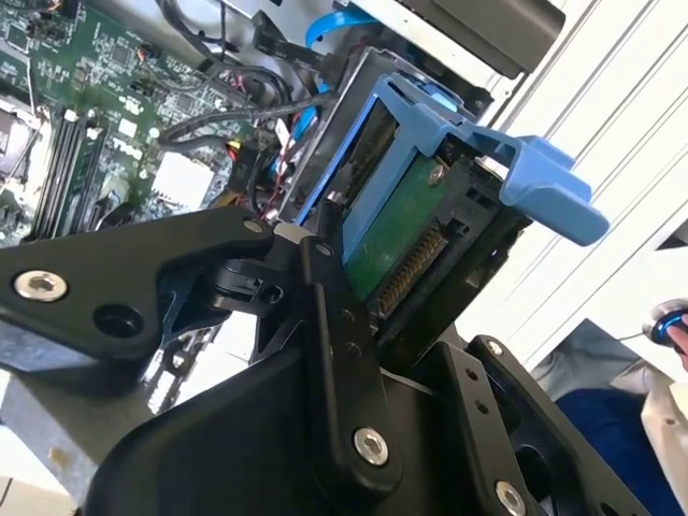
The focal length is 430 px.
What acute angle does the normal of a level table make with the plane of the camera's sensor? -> 62 degrees
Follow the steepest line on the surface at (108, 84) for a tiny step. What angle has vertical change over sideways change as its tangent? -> 3 degrees
